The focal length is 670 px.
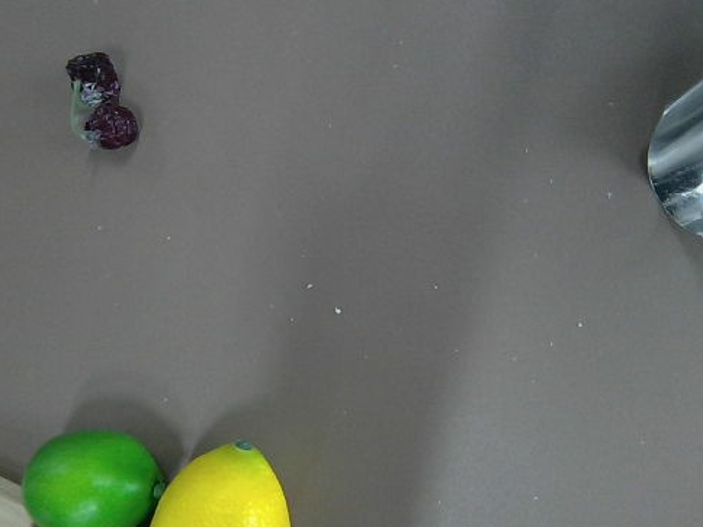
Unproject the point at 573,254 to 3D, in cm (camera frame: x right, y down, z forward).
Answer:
(10.5, -0.4, 32.1)

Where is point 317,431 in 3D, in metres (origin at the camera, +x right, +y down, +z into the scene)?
(-0.018, 0.087, 0.346)

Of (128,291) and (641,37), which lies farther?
(128,291)

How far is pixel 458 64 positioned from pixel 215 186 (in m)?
0.14

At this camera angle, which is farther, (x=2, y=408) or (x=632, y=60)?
(x=2, y=408)

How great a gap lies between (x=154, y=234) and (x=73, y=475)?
0.13 m

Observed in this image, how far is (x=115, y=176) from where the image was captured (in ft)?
1.20

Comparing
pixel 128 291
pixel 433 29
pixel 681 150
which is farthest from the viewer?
pixel 128 291

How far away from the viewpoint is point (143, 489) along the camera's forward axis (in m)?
0.33

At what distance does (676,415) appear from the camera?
31.4 cm

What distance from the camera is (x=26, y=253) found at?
377 mm

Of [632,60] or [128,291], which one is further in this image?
[128,291]

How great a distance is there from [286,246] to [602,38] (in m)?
0.18

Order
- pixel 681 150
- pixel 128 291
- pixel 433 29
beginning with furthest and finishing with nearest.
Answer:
pixel 128 291 > pixel 433 29 > pixel 681 150

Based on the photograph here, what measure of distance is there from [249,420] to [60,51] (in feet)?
0.75

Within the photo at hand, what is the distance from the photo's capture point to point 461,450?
13.10 inches

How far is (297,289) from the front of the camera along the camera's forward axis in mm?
347

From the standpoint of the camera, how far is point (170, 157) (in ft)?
1.18

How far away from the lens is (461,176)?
1.081ft

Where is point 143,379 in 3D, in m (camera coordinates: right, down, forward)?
(-0.113, 0.063, 0.365)

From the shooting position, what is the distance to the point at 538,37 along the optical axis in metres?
0.32

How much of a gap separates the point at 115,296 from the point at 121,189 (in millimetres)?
59

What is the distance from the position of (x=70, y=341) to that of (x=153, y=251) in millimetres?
71
